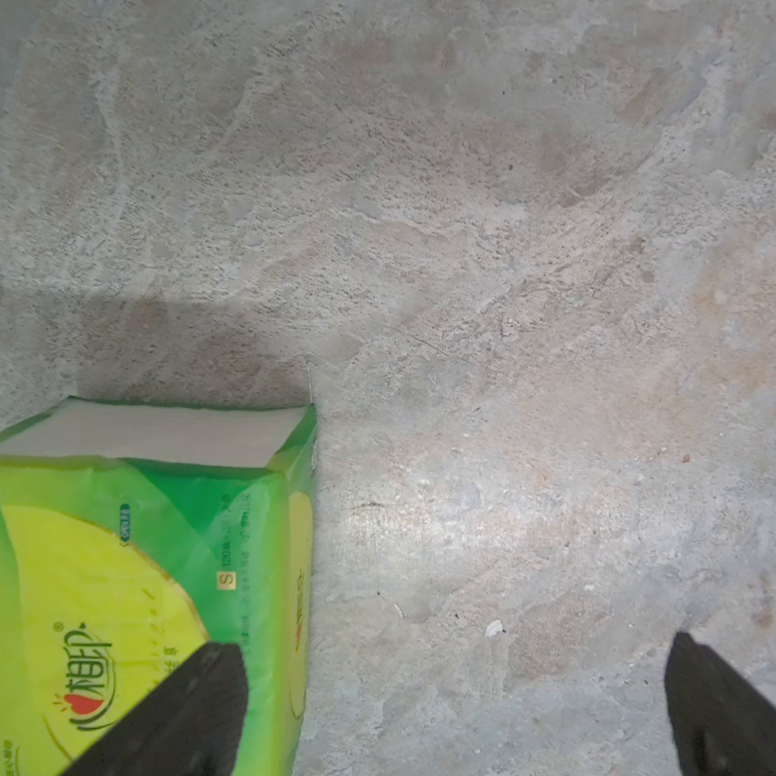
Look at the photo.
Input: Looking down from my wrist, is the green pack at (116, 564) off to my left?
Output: Yes
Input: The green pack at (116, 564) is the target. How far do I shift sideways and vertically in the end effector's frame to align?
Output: Left: 10 centimetres and down: 3 centimetres
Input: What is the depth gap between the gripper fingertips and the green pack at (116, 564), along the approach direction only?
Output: 5 centimetres
